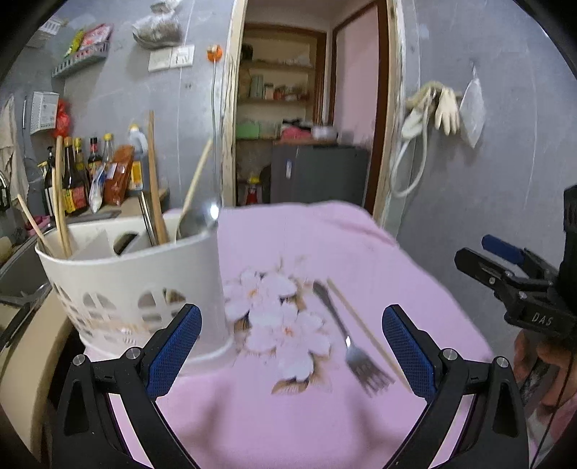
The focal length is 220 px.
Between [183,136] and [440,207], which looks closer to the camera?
[183,136]

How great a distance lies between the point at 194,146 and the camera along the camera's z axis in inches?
26.95

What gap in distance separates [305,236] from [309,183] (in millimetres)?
896

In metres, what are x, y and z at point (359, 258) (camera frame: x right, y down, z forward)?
(0.116, 0.025, 0.355)

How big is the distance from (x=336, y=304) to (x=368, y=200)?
37.34 inches

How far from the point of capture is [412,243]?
0.965m

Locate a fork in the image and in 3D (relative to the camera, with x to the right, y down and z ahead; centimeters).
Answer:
(348, 344), at (6.1, 10.5, 20.8)

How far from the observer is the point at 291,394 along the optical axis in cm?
15.5

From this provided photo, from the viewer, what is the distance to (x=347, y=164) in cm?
125.7

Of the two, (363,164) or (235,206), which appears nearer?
(235,206)

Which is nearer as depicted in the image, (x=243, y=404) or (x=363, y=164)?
(x=243, y=404)

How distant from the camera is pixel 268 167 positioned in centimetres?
168.8

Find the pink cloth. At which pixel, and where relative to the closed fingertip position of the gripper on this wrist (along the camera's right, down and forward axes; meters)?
(324, 245), offset (0.061, -0.031, 0.257)

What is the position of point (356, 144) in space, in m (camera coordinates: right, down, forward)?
(0.480, -0.714, 1.432)

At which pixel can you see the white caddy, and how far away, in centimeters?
(144,288), 11.5 centimeters

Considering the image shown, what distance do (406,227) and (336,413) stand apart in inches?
41.22

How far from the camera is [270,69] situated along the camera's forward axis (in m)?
1.626

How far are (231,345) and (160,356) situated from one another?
0.418 feet

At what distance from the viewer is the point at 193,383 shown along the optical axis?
6.03 inches

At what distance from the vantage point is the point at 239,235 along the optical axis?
0.401 m
